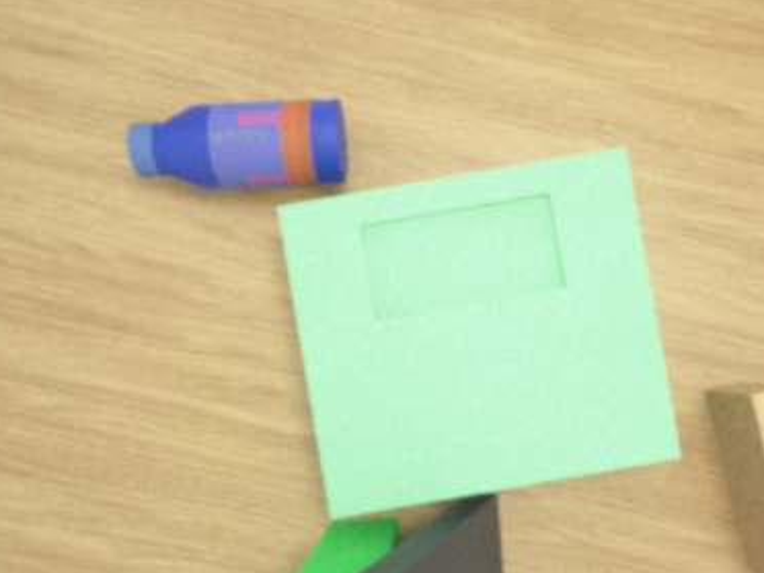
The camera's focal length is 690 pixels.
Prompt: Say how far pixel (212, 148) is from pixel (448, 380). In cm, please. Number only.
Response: 18

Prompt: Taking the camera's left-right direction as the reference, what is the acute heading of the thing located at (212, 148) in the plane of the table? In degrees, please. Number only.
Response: 2

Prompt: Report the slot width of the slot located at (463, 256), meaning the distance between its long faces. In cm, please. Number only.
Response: 5

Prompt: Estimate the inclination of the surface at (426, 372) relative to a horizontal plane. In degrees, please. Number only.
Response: 0

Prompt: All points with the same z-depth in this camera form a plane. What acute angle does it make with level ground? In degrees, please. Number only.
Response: 8

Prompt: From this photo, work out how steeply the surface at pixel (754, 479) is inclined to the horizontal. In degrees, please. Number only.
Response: 90

